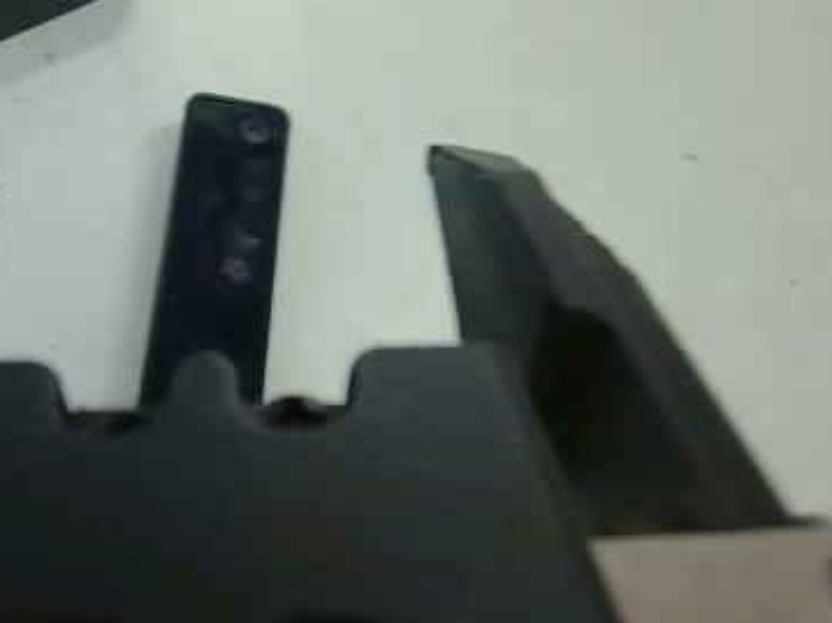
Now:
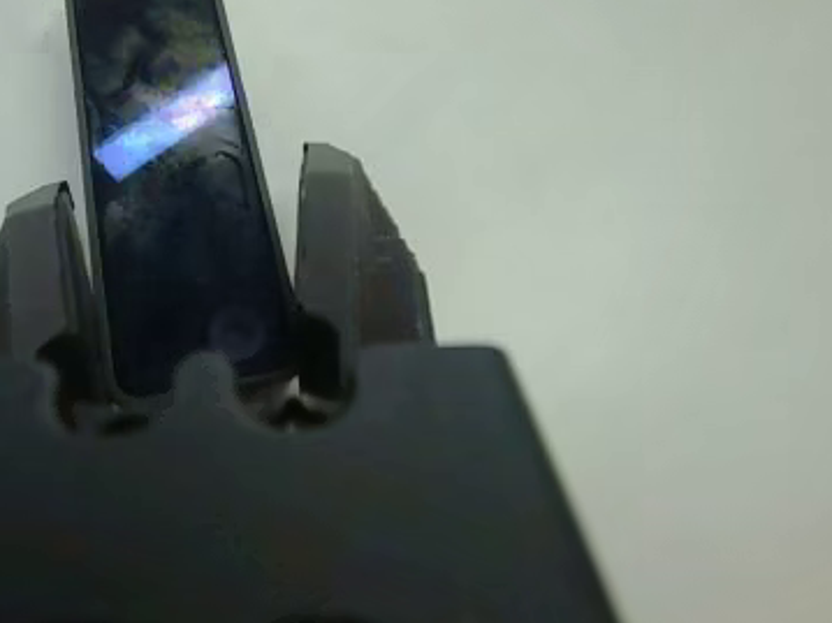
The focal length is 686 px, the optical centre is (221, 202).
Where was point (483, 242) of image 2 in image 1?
hidden
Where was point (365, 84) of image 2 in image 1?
[401, 230]
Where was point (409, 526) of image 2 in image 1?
on the gripper
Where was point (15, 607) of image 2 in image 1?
on the gripper
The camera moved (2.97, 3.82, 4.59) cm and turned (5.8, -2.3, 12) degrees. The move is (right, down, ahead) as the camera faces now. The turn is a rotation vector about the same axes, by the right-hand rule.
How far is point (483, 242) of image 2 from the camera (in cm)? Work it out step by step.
In image 1: hidden, so can't triangulate
Depth ~ 12.0 cm
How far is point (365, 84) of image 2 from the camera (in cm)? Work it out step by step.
In image 1: (401, 230)
Lens distortion: small
Without the rotation = (401, 230) rotated by (-5.8, 2.3, -12) degrees = (441, 258)
Shift in y = 258 - 84 = 174 px
Pixels from centre = 258 - 202 = 56 px
Depth = (focal length * move down - pixels from centre * move ahead) / shift = (686 * 3.82 - 56 * 4.59) / 174 = (2620.52 - 257.04) / 174 = 2363.48 / 174 = 13.6 cm
